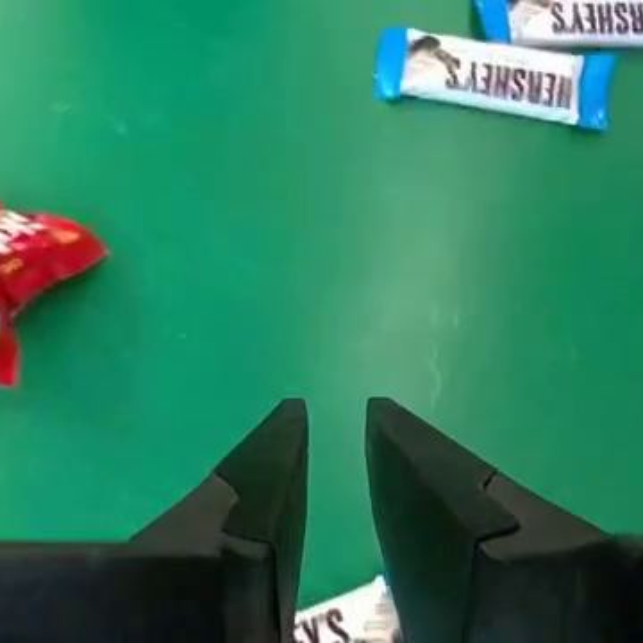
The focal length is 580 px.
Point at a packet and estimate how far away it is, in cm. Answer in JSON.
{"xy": [533, 83], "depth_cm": 23.2}
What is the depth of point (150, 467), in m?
0.204
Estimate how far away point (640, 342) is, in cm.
21.2
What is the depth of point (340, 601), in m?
0.187
